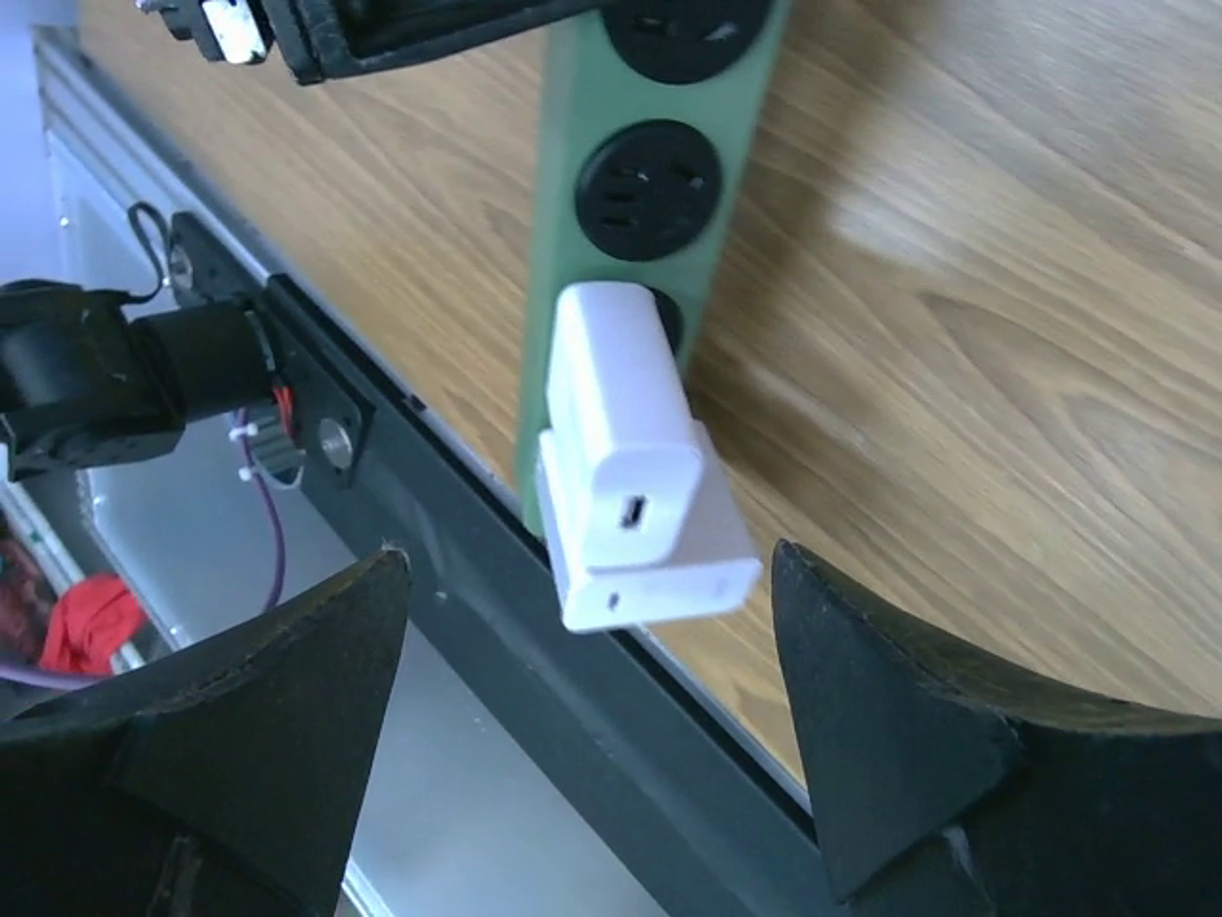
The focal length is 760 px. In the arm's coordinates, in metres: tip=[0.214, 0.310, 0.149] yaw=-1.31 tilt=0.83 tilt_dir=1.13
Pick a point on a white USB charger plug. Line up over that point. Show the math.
White USB charger plug: at (646, 535)
Going straight down, the gripper lands at: (678, 509)
Gap right in the image ≈ -0.008 m
Gap up in the image ≈ -0.009 m
Image right, in the arm's axes = (cos(yaw), sin(yaw)) = (cos(-1.31), sin(-1.31)) = (0.258, -0.966)
Image up, in the arm's axes = (-sin(yaw), cos(yaw)) = (0.966, 0.258)
Move = gap right · image right + gap up · image up = -0.008 · (0.258, -0.966) + (-0.009) · (0.966, 0.258) = (-0.011, 0.005) m
Target = tip + move = (0.214, 0.310) + (-0.011, 0.005) = (0.203, 0.315) m
Distance to move = √((-0.011)² + 0.005²) = 0.012 m
Lined up to begin with (within 0.02 m)? 0.012 < 0.02, so yes
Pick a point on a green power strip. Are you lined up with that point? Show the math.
Green power strip: at (596, 94)
Going straight down, the gripper lands at: (678, 509)
Gap right in the image ≈ -0.025 m
Gap up in the image ≈ 0.086 m
Image right, in the arm's axes = (cos(yaw), sin(yaw)) = (cos(-1.31), sin(-1.31)) = (0.258, -0.966)
Image up, in the arm's axes = (-sin(yaw), cos(yaw)) = (0.966, 0.258)
Move = gap right · image right + gap up · image up = -0.025 · (0.258, -0.966) + 0.086 · (0.966, 0.258) = (0.077, 0.046) m
Target = tip + move = (0.214, 0.310) + (0.077, 0.046) = (0.291, 0.356) m
Distance to move = √(0.077² + 0.046²) = 0.090 m
Lined up (within 0.02 m)? 0.090 ≥ 0.02, so no
